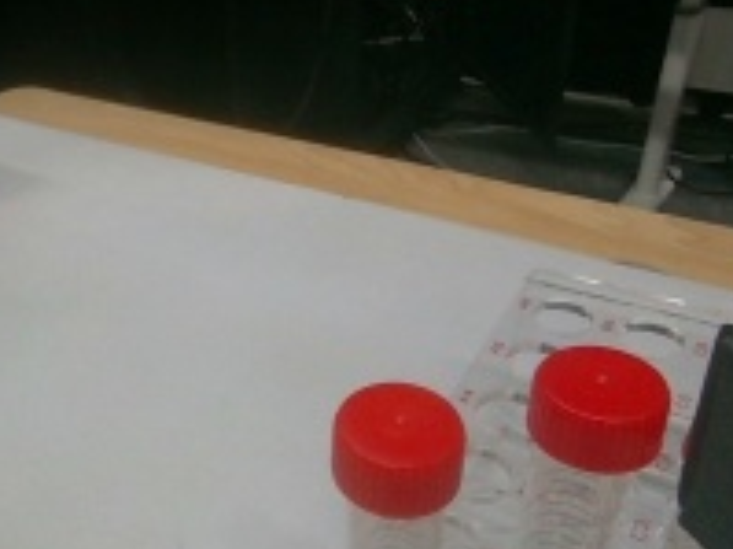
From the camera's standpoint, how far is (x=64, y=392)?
0.32 m

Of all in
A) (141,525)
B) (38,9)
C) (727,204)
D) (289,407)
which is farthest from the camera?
(727,204)

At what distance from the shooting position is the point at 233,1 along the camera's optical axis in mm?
1578

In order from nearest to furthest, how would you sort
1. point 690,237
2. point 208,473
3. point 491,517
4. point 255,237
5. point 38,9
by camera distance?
point 491,517 < point 208,473 < point 255,237 < point 690,237 < point 38,9

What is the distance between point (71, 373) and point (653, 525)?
0.23m

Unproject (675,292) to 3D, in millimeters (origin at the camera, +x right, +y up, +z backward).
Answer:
(135, -9, -391)

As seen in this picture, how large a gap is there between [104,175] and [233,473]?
27.7 centimetres

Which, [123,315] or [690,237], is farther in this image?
[690,237]

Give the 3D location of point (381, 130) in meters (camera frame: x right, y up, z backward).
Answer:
(0.024, 0.324, -1.872)

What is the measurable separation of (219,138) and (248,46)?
1104 mm

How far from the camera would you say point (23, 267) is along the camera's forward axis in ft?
1.31

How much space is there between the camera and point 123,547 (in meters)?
0.25

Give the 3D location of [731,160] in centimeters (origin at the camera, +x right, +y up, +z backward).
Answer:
(75.8, 24.0, -189.8)

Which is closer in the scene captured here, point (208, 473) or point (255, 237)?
point (208, 473)

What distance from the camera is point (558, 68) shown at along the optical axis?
1.66 metres

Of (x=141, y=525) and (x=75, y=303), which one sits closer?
(x=141, y=525)

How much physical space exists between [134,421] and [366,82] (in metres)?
1.52

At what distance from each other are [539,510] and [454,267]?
0.26 m

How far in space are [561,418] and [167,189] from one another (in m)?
0.38

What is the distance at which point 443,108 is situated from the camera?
2180 millimetres

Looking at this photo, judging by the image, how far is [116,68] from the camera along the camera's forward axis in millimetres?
1687

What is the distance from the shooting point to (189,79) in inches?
66.56

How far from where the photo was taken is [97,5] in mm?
1607
